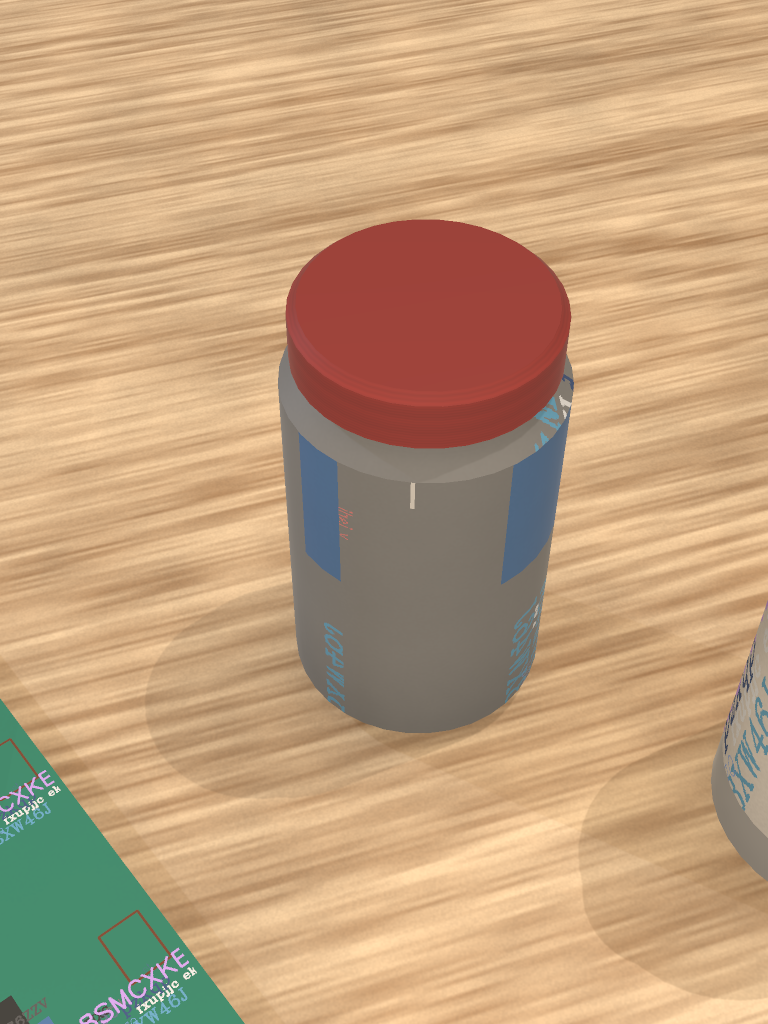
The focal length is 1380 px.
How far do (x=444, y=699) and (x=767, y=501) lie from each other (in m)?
0.125

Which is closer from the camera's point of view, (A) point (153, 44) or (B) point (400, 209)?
(B) point (400, 209)

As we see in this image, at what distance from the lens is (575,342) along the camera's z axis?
435 mm

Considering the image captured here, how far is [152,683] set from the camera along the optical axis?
13.71 inches

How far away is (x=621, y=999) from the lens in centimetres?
29.5

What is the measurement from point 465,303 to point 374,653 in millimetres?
85

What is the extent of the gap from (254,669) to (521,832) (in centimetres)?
7.9

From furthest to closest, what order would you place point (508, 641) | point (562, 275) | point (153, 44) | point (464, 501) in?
point (153, 44) > point (562, 275) > point (508, 641) > point (464, 501)

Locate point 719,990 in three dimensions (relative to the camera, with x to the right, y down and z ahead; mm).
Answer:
(72, 102, 296)

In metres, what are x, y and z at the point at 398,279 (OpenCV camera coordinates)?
(0.003, -0.046, 0.275)

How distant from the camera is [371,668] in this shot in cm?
31.5

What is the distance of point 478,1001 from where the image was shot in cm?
29.4

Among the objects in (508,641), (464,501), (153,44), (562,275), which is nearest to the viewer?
(464,501)

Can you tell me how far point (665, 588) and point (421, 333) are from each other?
136 mm

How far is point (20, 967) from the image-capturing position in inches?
11.05

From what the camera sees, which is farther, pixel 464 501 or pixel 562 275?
pixel 562 275

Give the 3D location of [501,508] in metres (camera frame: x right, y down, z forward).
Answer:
(0.024, -0.001, 0.277)

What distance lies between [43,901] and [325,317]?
0.445ft

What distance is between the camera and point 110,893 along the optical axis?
11.48 inches

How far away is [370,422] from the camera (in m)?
0.260

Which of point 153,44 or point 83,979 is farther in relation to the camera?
point 153,44

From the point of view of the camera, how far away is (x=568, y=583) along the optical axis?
37.0 centimetres

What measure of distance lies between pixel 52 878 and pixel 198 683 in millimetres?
69
